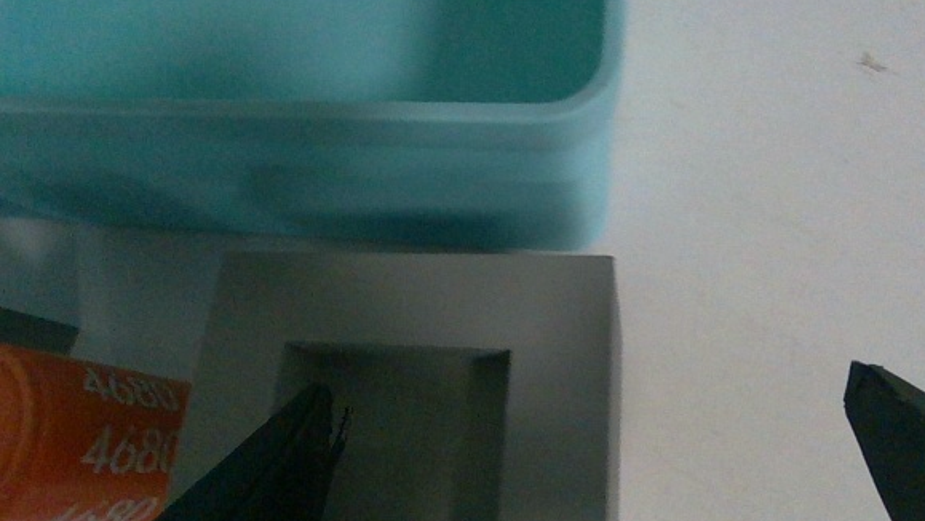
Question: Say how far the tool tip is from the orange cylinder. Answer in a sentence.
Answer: From the fingertips, the distance to the orange cylinder comes to 12.4 centimeters.

